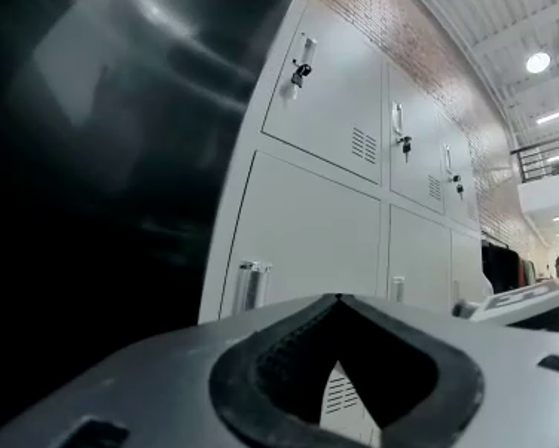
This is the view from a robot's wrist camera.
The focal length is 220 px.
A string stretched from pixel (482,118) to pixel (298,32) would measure 374 centimeters.
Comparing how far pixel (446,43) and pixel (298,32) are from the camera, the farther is pixel (446,43).
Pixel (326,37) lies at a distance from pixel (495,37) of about 486 centimeters.
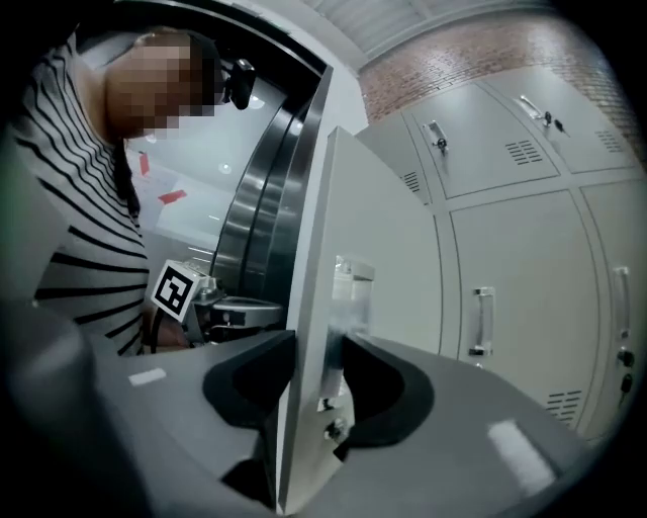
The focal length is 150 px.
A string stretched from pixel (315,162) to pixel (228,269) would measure 48 centimeters.
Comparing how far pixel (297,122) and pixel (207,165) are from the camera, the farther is pixel (297,122).
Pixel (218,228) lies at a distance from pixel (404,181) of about 57 centimeters.
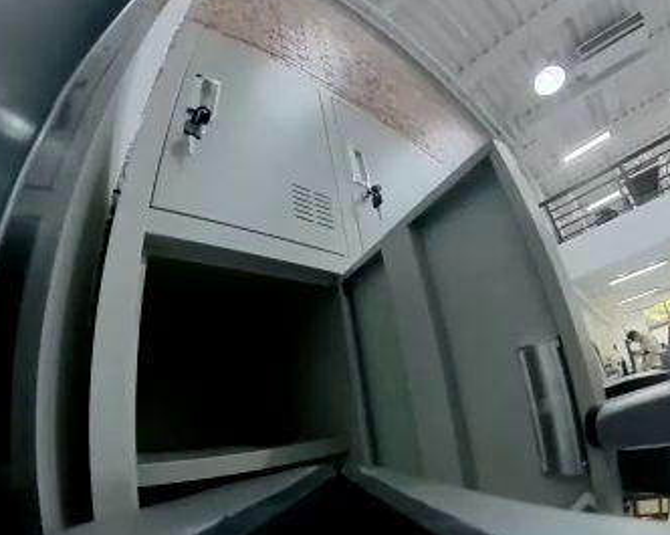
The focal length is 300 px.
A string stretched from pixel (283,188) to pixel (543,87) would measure 517 centimeters.
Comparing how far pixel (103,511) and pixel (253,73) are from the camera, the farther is pixel (253,73).
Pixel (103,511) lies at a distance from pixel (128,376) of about 10 centimeters.
